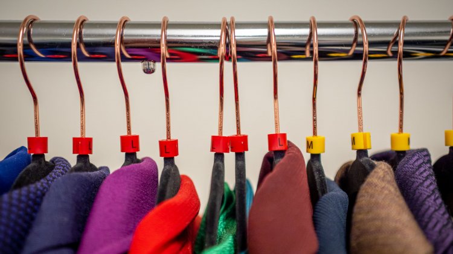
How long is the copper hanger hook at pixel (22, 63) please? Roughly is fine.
approx. 8 cm
